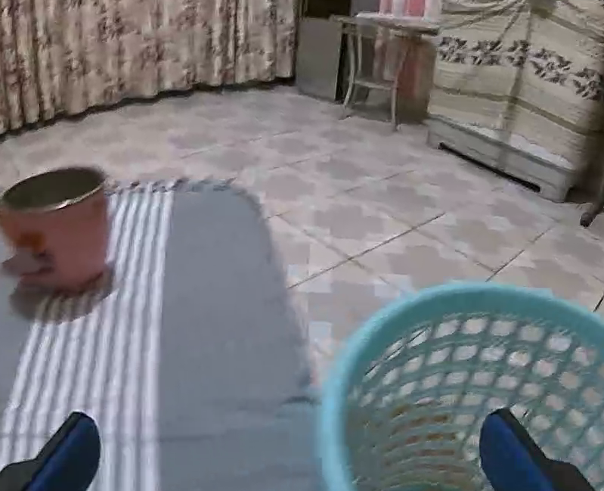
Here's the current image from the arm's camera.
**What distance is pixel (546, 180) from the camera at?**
1.732 m

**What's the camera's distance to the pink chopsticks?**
not found

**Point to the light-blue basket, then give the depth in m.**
(599, 424), 0.277 m

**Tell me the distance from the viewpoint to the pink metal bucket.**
0.257 m

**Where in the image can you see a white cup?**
not in view

